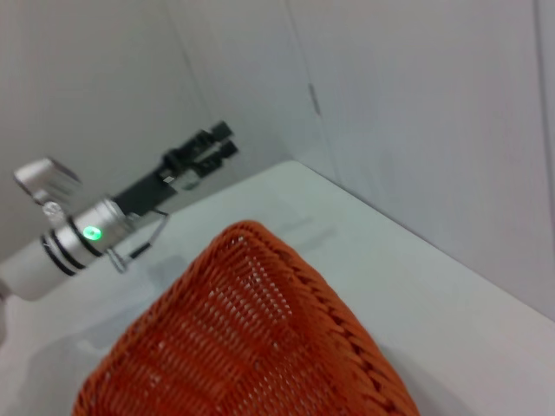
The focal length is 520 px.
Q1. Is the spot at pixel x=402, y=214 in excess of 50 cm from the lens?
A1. Yes

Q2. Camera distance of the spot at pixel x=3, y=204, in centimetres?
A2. Approx. 108.7 cm

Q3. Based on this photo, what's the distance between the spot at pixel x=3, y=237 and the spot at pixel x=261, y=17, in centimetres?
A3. Approx. 74.8 cm

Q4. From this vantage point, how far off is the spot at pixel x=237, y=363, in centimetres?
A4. Approx. 48.0 cm

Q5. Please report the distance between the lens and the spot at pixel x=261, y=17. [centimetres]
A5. Approx. 73.1 cm

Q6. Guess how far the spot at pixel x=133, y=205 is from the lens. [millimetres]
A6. Approx. 604 mm

